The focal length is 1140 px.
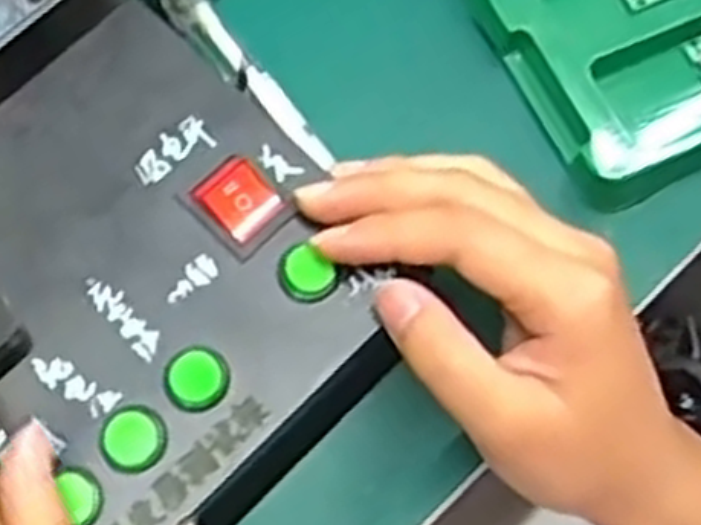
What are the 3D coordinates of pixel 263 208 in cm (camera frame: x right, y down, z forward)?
(-2.6, -1.6, 34.2)

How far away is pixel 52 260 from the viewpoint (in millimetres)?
337

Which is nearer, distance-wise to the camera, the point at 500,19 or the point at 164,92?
the point at 164,92

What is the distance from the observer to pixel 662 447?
0.35 m

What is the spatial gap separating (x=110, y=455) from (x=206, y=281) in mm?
57

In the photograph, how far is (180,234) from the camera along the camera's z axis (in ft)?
1.12

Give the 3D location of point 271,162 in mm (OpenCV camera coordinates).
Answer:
(-25, -31, 350)

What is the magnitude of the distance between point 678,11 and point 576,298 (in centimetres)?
15.8

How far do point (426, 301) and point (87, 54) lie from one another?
0.14 metres

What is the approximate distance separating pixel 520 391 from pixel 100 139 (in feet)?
0.48

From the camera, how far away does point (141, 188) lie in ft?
1.14

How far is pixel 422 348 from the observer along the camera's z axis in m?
0.32

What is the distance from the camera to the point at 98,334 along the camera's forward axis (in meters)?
0.33

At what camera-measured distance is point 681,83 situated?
0.42 meters

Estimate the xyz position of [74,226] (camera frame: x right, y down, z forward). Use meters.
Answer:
(-0.083, -0.011, 0.341)

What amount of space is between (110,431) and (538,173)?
190mm

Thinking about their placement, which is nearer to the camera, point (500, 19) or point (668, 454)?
point (668, 454)

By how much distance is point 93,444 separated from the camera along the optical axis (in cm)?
32.0

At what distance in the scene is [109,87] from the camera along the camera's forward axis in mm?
355

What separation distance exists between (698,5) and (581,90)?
0.214 feet
